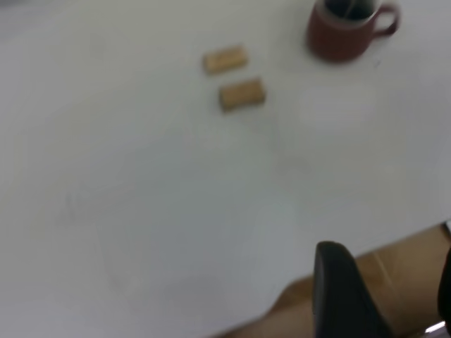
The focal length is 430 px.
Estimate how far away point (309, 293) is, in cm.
51.5
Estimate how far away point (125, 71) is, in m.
0.626
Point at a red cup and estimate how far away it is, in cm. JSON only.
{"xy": [346, 36], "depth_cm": 55.8}
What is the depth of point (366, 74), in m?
0.616
